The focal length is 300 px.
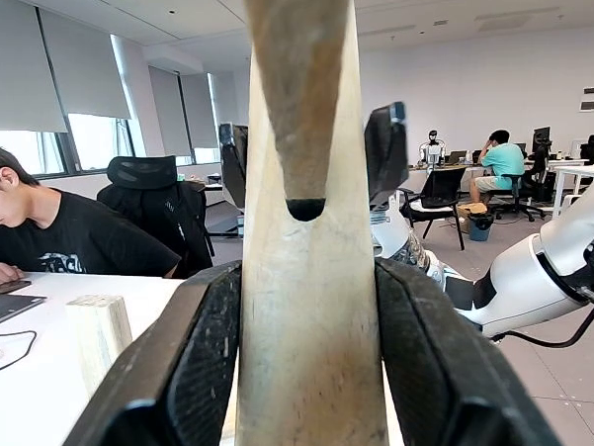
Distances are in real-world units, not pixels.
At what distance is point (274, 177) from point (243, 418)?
6.8 cm

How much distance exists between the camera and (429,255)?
0.343 m

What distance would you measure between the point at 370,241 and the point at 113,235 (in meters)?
1.000

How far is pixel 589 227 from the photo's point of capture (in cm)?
24.7

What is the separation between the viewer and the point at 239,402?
0.080 metres

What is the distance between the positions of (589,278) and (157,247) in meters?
0.998

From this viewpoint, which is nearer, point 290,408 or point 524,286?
point 290,408

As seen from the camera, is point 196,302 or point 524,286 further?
point 524,286

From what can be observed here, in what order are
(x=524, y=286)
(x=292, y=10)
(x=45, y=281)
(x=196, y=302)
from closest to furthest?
(x=292, y=10)
(x=196, y=302)
(x=524, y=286)
(x=45, y=281)

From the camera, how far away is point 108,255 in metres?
0.903

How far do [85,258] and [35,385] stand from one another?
1.722 feet

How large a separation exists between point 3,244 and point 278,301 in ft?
3.933

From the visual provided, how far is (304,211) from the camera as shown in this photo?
0.271ft

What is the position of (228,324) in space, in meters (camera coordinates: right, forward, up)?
(-0.018, 0.077, -0.027)

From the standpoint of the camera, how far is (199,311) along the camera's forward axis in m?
0.065

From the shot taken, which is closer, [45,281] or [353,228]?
[353,228]

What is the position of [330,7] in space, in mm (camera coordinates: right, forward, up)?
(5, 47, 31)

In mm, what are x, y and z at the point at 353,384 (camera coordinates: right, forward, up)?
(15, 76, -43)

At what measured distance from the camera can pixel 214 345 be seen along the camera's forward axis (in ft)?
0.223

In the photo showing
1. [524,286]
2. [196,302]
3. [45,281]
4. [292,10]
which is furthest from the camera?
[45,281]

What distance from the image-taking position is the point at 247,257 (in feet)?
0.289

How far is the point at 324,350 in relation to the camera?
0.254 ft

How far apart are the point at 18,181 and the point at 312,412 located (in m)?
1.058
